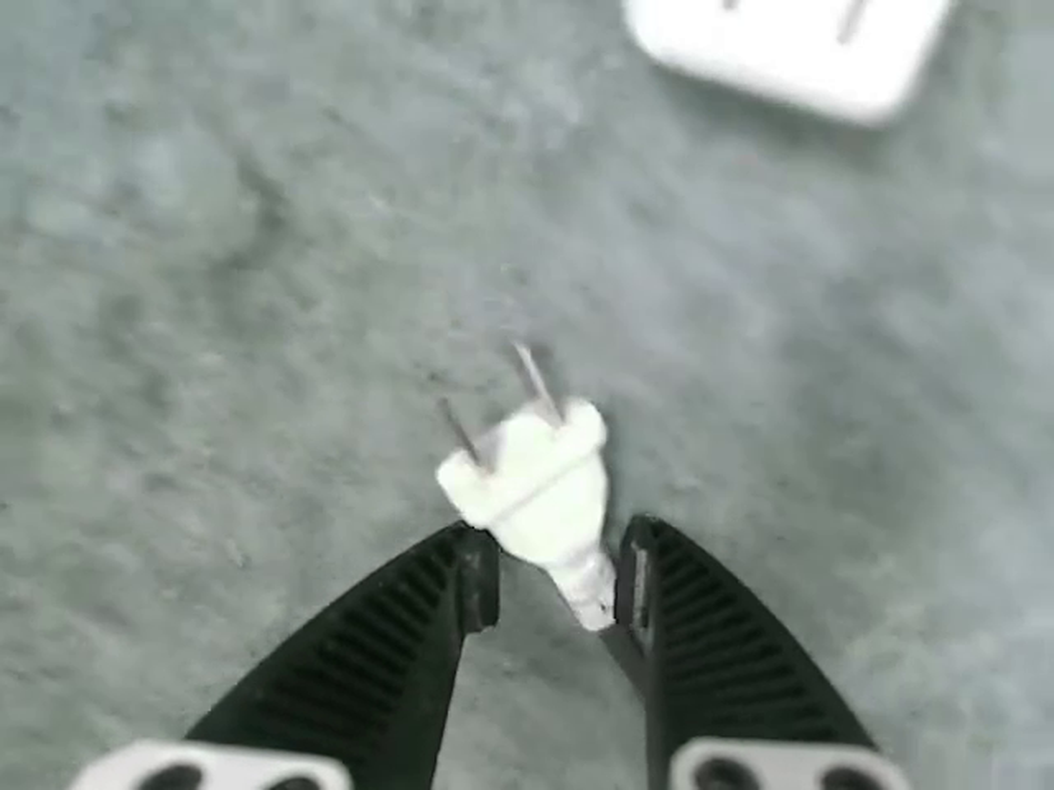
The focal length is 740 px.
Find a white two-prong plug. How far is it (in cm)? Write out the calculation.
Location: (524, 466)
Edge pixels: (506, 550), (606, 437)
Apparent size = sqrt((606 - 506)**2 + (550 - 437)**2) = 151 px
Physical size ~ 2.4 cm
Depth = focal length * physical size / apparent size = 740 * 2.4 / 151 = 11.8 cm
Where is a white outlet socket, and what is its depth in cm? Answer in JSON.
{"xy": [789, 46], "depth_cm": 7.8}
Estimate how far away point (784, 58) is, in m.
0.078
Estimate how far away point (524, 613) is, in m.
0.137
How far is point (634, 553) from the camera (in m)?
0.114
